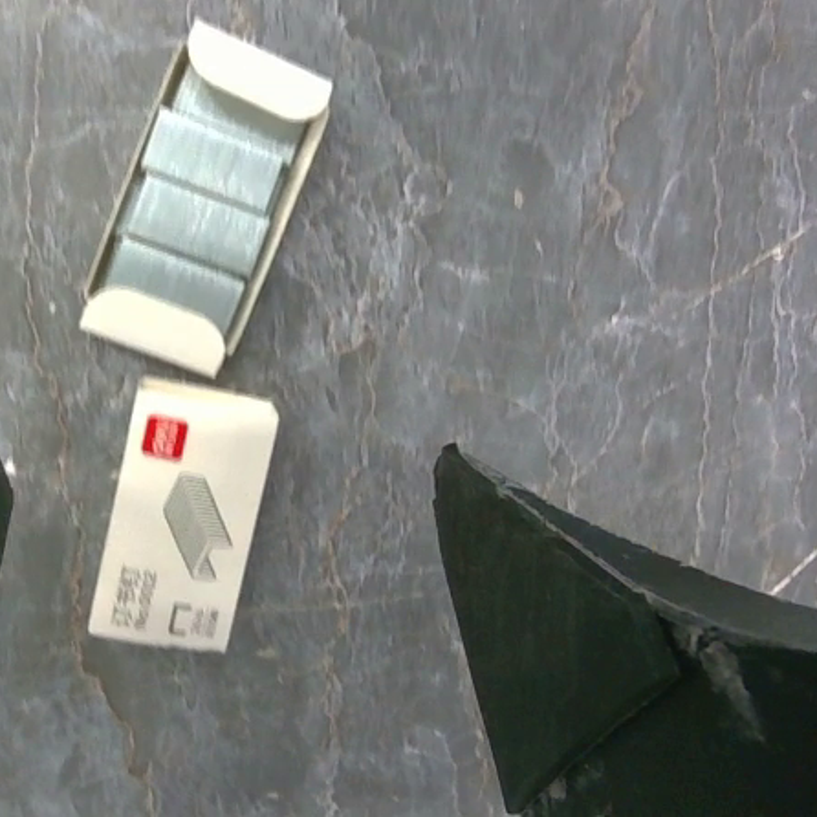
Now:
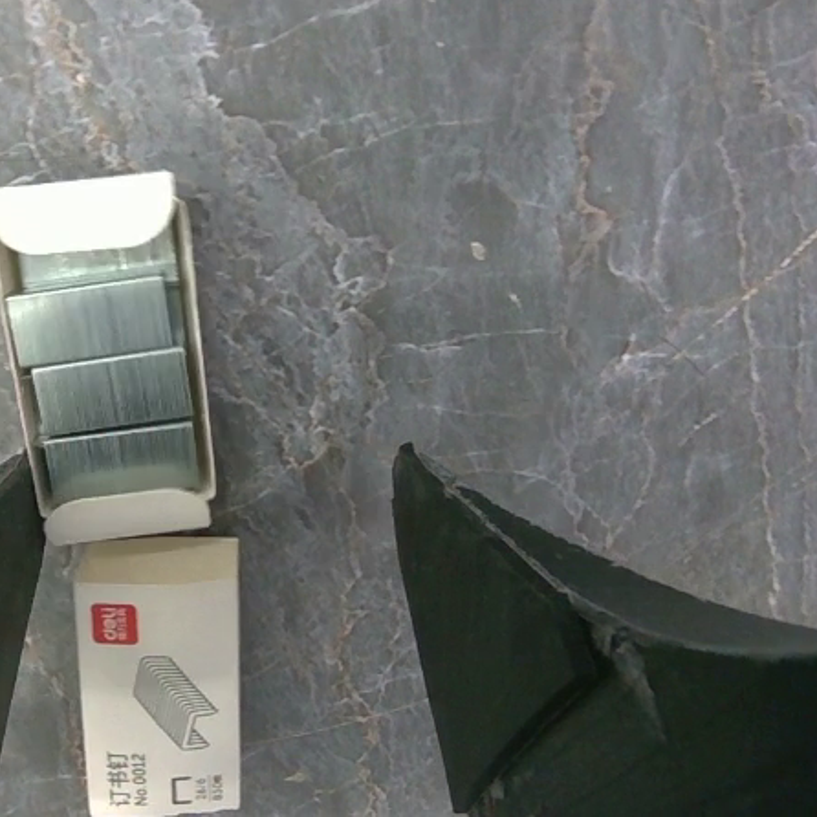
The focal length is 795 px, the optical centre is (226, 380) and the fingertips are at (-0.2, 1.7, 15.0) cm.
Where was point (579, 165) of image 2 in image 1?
[607, 150]
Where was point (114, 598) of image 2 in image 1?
[171, 412]
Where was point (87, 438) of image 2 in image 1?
[157, 254]
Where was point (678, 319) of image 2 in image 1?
[659, 297]
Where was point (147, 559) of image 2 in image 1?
[205, 388]
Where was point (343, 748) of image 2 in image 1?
[314, 631]
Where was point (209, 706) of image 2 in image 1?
[226, 538]
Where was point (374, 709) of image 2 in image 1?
[350, 598]
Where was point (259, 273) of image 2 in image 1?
[344, 173]
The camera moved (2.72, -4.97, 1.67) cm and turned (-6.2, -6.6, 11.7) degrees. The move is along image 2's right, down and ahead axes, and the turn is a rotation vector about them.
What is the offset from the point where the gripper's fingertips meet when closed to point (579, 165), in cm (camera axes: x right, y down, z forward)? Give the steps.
Same point in image 1: (607, 150)
Lens distortion: small
Corrected for the turn = (607, 150) rotated by (6.2, 6.6, -11.7) degrees = (675, -56)
Parallax in y = -56 - 165 = -221 px
Pixels from centre = -56 - 380 = -436 px
Depth = (focal length * move down - pixels from centre * move ahead) / parallax = (795 * (-4.97) - (-436) * 1.67) / (-221) = (-3951.15 - (-728.12)) / (-221) = -3223.03 / (-221) = 14.6 cm
Right of the camera = (x - centre x) * depth / focal length = (579 - 226) * 14.6 / 795 = 6.5 cm
Down from the camera = (y - centre y) * depth / focal length = (165 - 380) * 14.6 / 795 = -3.9 cm
From the fingertips = (right, down, depth) - fingertips = (6.5, -3.9, 14.6) - (-0.2, 1.7, 15.0) = (6.7, -5.6, -0.4) cm
Between the fingers? no
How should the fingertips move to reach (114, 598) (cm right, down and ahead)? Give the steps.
Same point in image 1: (171, 412)
Lens distortion: small
Corrected for the turn = (171, 412) rotated by (6.2, 6.6, -11.7) degrees = (261, 328)
Parallax in y = 328 - 598 = -270 px
Pixels from centre = 328 - 380 = -52 px
Depth = (focal length * move down - pixels from centre * move ahead) / parallax = (795 * (-4.97) - (-52) * 1.67) / (-270) = (-3951.15 - (-86.84)) / (-270) = -3864.31 / (-270) = 14.3 cm
Right of the camera = (x - centre x) * depth / focal length = (114 - 226) * 14.3 / 795 = -2.0 cm
Down from the camera = (y - centre y) * depth / focal length = (598 - 380) * 14.3 / 795 = 3.9 cm
From the fingertips = (right, down, depth) - fingertips = (-2.0, 3.9, 14.3) - (-0.2, 1.7, 15.0) = (-1.8, 2.2, -0.7) cm
Between the fingers? yes
